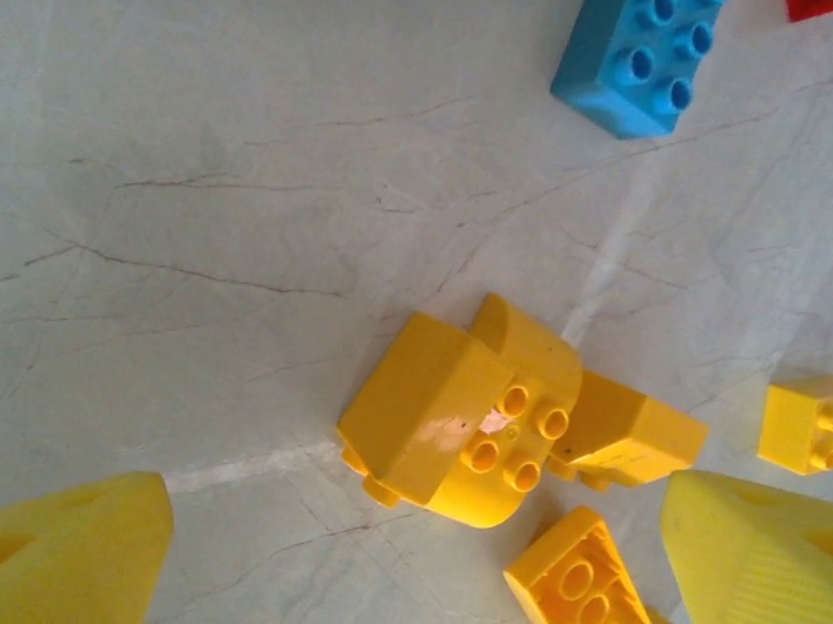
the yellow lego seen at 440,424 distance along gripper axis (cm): 2.8
